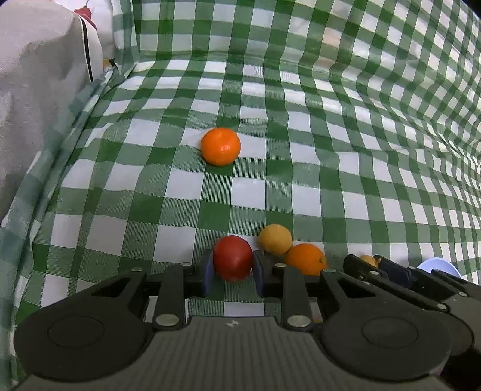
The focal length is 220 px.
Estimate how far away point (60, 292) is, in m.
0.136
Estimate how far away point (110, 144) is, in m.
0.209
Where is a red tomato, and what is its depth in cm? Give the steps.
Pixel: (233, 253)
Opposite edges: (232, 235), (232, 281)
Span in pixels = 281 - 235 = 46 px
Actual span ≈ 3.2 cm
Distance from the camera = focal length × actual span / span in pixels = 220 × 3.2 / 46 = 15.3 cm
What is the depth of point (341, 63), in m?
0.318
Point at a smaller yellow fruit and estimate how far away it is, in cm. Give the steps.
Pixel: (274, 239)
Opposite edges: (261, 231), (291, 247)
Span in pixels = √((291 - 261)² + (247 - 231)²) = 34 px
Actual span ≈ 2.8 cm
Distance from the camera = focal length × actual span / span in pixels = 220 × 2.8 / 34 = 18.1 cm
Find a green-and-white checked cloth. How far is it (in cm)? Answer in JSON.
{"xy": [351, 105], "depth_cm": 31.4}
